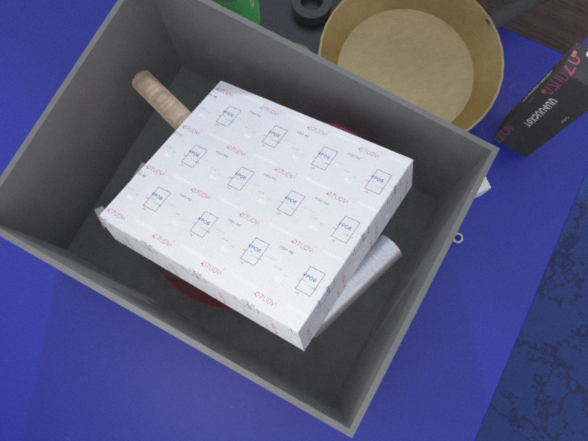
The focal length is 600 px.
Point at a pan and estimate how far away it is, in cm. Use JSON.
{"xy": [425, 51], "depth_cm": 82.4}
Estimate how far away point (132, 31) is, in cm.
64.9
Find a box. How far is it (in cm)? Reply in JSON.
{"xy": [262, 208], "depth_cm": 54.7}
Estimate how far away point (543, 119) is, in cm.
69.4
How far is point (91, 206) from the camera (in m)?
0.78
